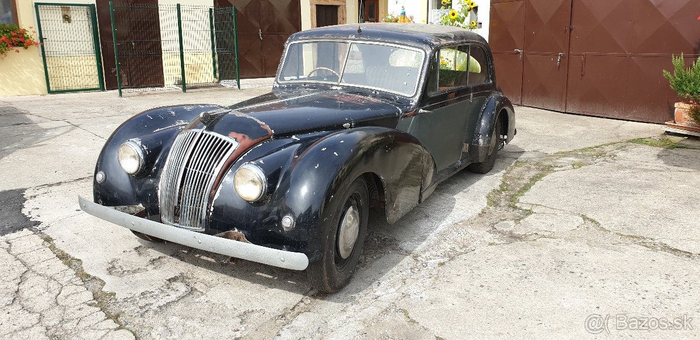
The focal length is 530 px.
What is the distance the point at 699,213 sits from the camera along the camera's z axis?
178 inches

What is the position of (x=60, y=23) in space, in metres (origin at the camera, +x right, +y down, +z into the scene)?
(-6.42, -3.24, 11.83)

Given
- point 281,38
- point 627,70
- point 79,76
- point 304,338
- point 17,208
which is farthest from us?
point 281,38

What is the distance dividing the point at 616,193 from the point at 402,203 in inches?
100

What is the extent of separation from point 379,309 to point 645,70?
298 inches

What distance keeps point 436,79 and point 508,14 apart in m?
6.82

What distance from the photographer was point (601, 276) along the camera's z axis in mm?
3408

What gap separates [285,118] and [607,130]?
21.4 ft

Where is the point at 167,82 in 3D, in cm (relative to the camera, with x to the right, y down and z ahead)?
(-462, -222, 1354)

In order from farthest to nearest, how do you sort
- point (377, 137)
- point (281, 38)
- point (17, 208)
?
point (281, 38) > point (17, 208) > point (377, 137)

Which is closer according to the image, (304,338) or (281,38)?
(304,338)

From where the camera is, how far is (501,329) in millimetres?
2836

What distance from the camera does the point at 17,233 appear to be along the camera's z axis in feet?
13.4

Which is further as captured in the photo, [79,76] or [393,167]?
[79,76]

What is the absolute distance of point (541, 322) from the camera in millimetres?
2896

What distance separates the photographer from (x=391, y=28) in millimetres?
4766

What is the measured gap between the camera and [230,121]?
11.1 ft

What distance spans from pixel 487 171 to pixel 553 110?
4.95 m

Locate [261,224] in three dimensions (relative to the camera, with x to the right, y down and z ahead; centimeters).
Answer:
(-49, 30, 295)

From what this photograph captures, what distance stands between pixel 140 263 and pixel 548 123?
7.25 m

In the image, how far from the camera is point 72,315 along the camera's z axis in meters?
2.93

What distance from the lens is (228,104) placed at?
1056 cm

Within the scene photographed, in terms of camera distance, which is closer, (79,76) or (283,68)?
(283,68)
